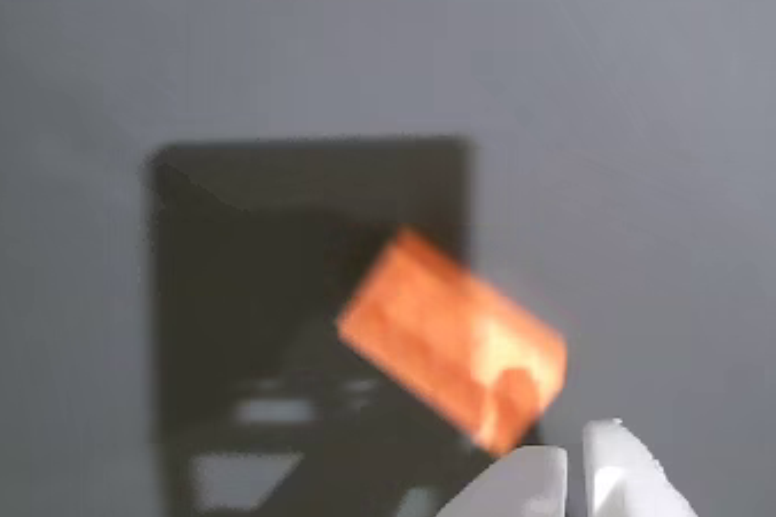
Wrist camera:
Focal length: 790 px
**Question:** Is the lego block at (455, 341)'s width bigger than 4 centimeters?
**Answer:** no

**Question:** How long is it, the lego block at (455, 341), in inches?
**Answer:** 1.4 inches.

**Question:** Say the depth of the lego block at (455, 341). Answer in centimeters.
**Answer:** It's about 13.1 centimeters away.

